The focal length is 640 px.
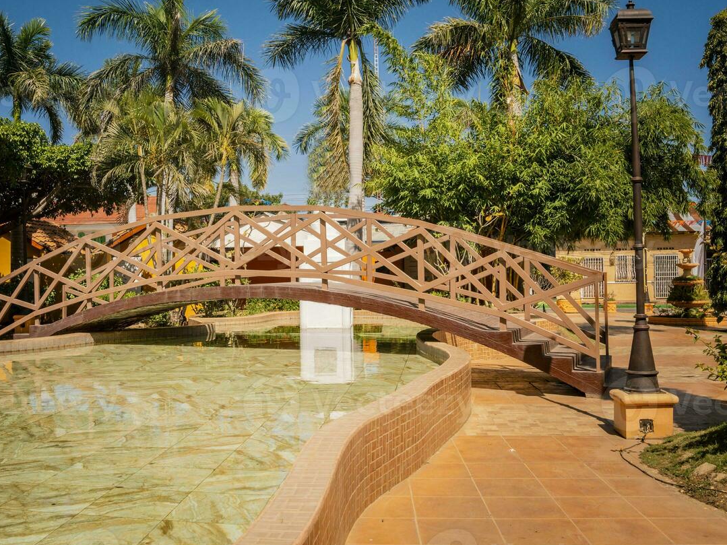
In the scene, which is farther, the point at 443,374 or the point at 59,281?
the point at 59,281

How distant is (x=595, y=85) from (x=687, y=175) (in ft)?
10.4

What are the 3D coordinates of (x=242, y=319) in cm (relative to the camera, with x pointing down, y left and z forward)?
(128, 328, 1711)

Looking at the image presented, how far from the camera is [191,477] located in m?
4.19

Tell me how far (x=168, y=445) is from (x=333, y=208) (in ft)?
19.6

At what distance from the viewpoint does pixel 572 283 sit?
28.2 ft

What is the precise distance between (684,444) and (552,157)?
9261mm

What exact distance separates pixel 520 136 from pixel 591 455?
982 cm

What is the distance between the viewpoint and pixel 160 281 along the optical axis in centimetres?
1179

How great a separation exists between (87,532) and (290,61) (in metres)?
18.1

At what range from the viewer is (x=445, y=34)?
782 inches

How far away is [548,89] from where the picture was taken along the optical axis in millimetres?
15088

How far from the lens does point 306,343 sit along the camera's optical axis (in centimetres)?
1249

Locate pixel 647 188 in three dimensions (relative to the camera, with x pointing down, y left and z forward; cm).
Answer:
(-204, -689, 1608)

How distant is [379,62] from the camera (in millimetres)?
21755

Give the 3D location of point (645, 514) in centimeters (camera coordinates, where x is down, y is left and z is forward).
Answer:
(168, -195, 460)

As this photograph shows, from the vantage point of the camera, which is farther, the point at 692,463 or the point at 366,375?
the point at 366,375

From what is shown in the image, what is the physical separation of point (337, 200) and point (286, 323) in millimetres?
27533

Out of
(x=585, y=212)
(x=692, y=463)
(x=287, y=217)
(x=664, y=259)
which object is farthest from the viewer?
(x=664, y=259)

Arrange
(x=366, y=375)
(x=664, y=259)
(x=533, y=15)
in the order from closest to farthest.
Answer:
(x=366, y=375) → (x=533, y=15) → (x=664, y=259)

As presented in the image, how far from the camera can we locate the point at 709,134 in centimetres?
1786

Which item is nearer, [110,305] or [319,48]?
[110,305]

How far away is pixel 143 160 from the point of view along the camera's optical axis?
16.4m
